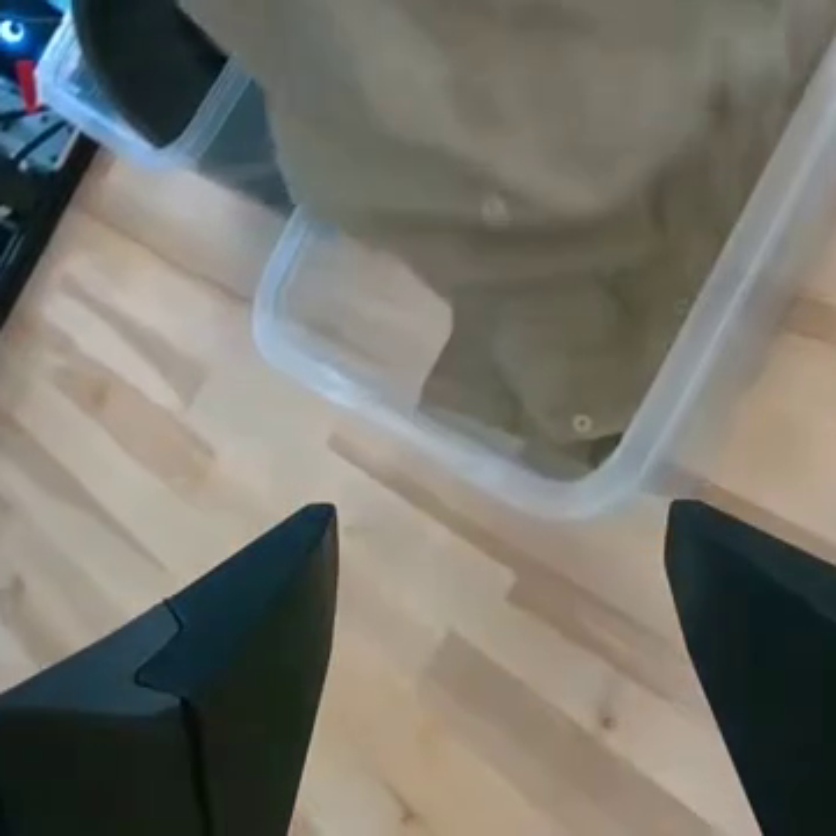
**How far must you still advance to be level with the bin near (402, 349)?
a. 9.8 centimetres b. 18.6 centimetres c. 35.4 centimetres d. 67.2 centimetres**
c

**aligned with the bin near (402, 349) within 3 centimetres?
a. No b. Yes**
a

